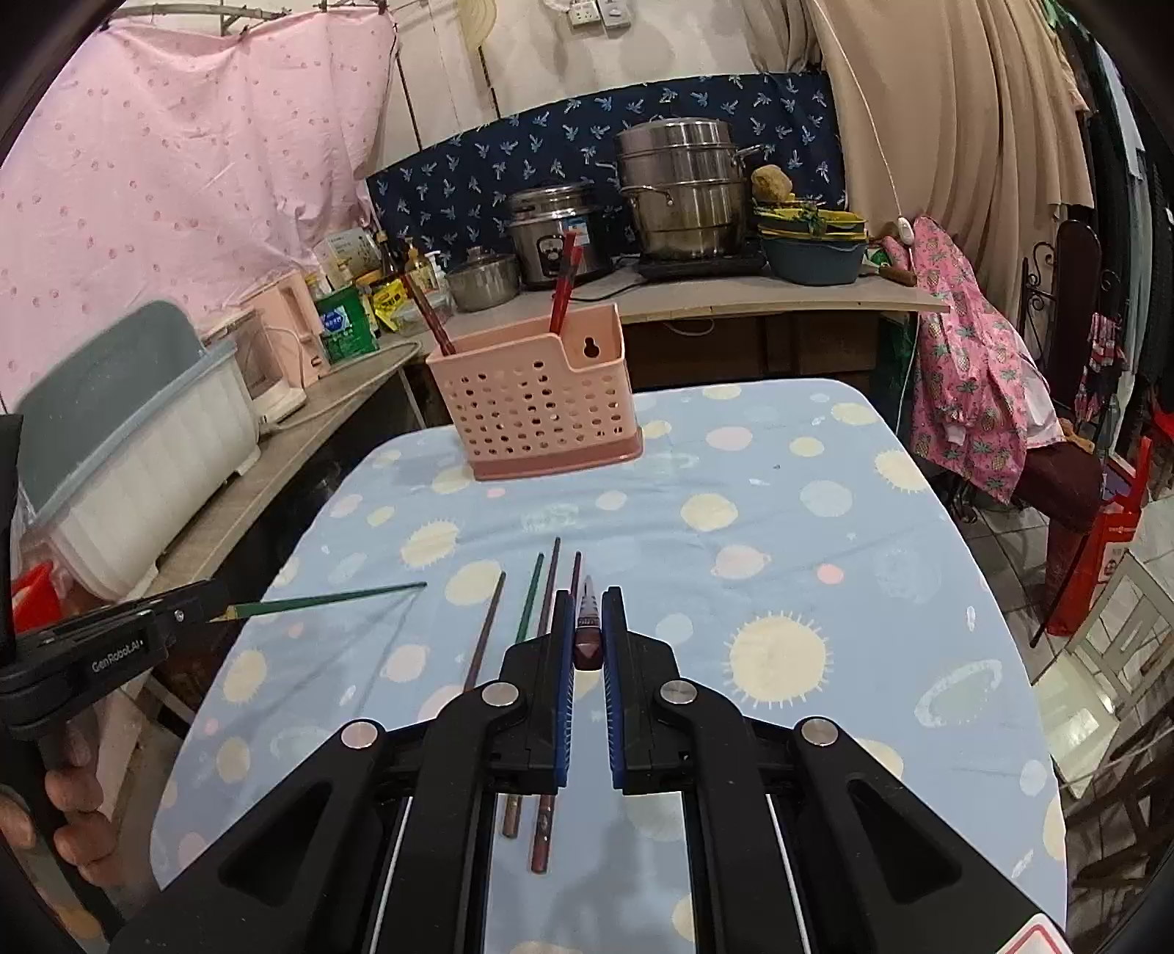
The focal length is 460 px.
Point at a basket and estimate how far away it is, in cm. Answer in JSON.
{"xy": [543, 397], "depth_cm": 42.0}
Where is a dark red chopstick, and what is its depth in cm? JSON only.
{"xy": [587, 643], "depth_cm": 11.2}
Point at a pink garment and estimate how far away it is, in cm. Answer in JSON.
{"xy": [976, 397], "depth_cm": 68.0}
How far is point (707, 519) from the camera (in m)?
0.363
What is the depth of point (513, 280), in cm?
104.8
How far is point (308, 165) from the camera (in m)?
0.835
